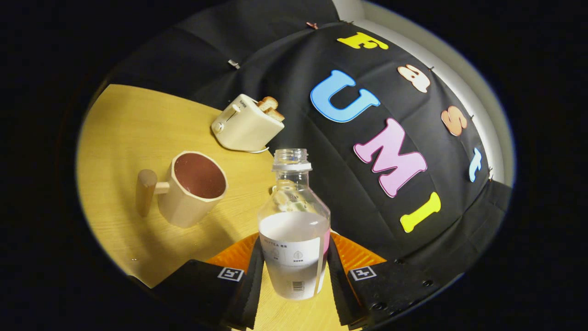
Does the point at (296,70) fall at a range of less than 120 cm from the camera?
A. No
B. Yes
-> B.
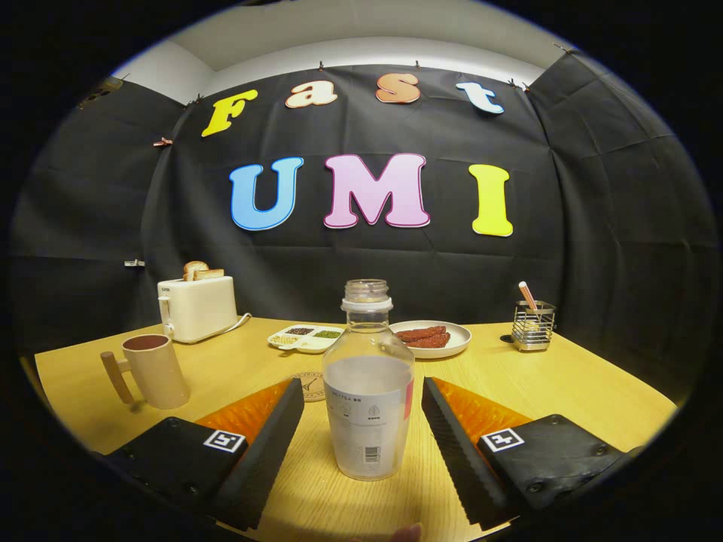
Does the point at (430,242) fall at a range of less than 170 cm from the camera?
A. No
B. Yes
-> B.
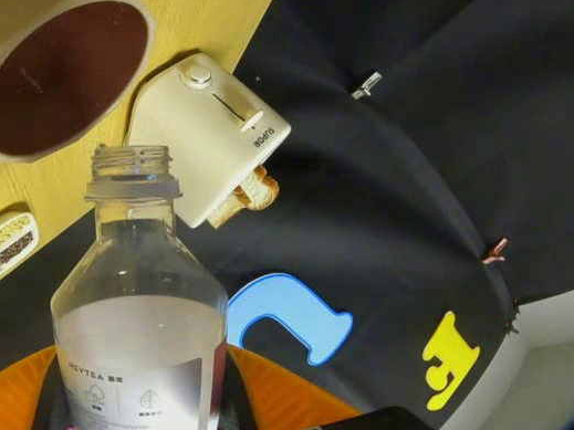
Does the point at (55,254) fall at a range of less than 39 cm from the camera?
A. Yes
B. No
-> B.
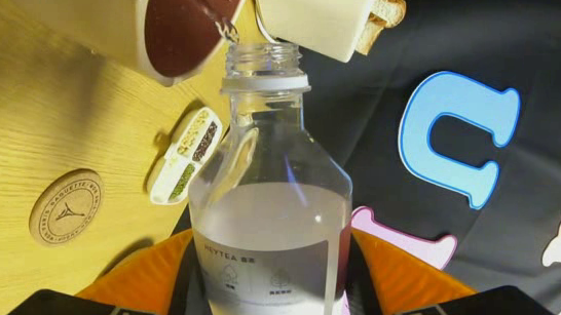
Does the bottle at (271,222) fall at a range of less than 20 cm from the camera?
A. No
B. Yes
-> B.
